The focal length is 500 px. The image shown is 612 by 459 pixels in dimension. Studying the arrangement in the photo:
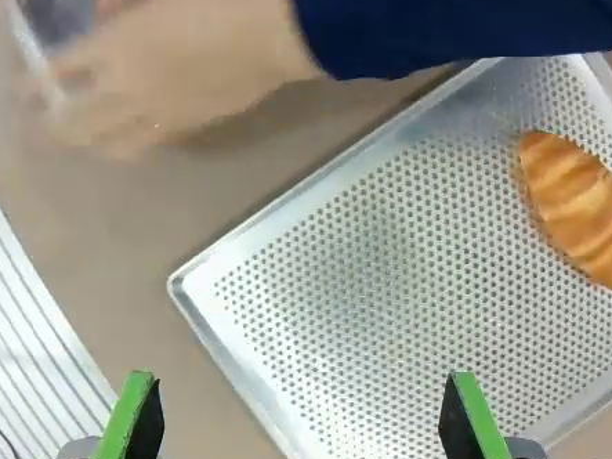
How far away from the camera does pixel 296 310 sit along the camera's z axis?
399mm

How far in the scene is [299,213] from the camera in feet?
1.29

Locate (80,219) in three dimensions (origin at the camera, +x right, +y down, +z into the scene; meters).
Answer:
(-0.201, -0.010, 0.418)

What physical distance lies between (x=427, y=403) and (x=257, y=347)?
5.88 inches

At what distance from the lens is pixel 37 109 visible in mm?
416

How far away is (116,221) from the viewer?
0.41 metres

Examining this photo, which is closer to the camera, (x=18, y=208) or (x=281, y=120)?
(x=281, y=120)

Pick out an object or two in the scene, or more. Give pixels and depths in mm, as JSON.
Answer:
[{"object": "croissant", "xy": [578, 208], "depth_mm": 322}, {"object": "tray", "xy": [409, 291], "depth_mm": 387}]

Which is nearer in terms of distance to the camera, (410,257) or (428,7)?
(428,7)

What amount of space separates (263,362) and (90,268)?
0.576ft

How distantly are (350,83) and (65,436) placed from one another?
577 mm

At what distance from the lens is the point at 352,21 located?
0.21 m

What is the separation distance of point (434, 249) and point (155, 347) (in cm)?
25.1

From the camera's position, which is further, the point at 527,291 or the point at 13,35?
the point at 13,35

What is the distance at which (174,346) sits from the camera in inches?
16.33

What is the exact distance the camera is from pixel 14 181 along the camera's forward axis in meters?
0.42

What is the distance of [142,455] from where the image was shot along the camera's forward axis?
11.3cm

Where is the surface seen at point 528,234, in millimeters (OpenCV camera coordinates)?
(177, 3, 373)
